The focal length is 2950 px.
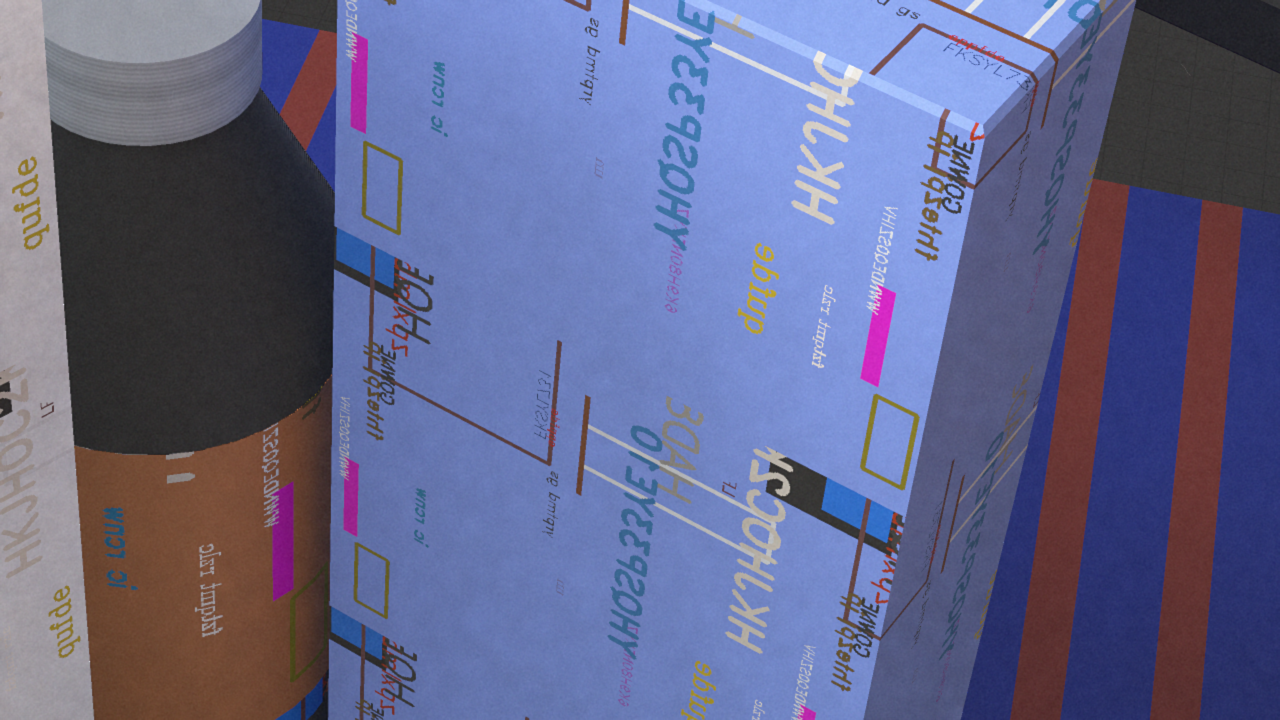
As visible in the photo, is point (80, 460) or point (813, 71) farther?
point (80, 460)

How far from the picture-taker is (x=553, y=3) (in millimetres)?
323

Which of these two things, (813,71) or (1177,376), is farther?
(1177,376)

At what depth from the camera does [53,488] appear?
1.076ft

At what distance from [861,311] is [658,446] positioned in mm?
42

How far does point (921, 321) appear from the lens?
0.319m

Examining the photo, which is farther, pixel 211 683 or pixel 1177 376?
pixel 1177 376

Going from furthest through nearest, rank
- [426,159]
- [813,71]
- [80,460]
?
[80,460] → [426,159] → [813,71]

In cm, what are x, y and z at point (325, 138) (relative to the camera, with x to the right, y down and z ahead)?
(-6.0, -4.2, 56.5)

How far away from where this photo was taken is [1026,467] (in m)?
0.516

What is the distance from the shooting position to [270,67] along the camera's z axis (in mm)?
580

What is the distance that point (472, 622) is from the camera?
0.398 m

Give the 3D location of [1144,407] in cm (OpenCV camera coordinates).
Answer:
(9.1, 0.9, 53.0)

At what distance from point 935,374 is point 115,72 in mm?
109

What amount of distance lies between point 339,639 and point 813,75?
14.4cm

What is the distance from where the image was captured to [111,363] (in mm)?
377

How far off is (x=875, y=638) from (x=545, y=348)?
2.08 inches

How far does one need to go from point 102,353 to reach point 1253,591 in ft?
0.706

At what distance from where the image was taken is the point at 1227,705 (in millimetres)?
480

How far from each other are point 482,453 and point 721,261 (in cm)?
5.8

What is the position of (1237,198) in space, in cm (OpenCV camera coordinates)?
(34.2, -9.3, 169.0)

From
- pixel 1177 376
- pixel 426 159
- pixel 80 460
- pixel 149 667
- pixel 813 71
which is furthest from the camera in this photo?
pixel 1177 376

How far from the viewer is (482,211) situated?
35.0 cm
